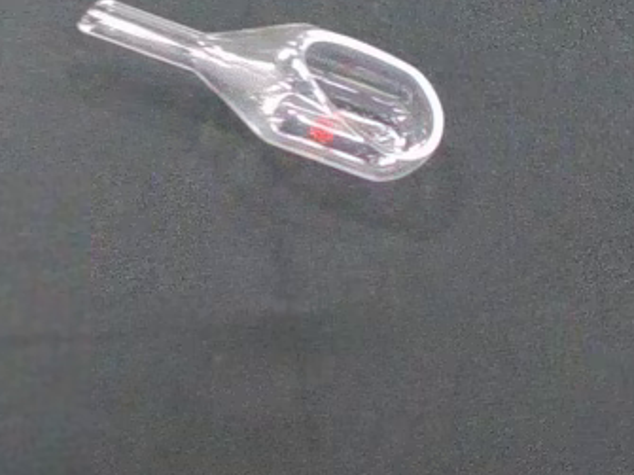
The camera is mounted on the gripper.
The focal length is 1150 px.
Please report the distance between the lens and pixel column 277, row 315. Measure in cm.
Around 31.7 centimetres

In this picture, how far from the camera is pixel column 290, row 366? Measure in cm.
Around 31.0 centimetres

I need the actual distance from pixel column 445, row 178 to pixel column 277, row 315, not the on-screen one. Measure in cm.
Around 7.2 centimetres

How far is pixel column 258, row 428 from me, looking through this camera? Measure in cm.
Around 29.9 centimetres

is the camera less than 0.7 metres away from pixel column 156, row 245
Yes

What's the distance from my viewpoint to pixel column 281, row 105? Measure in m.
Around 0.345 metres

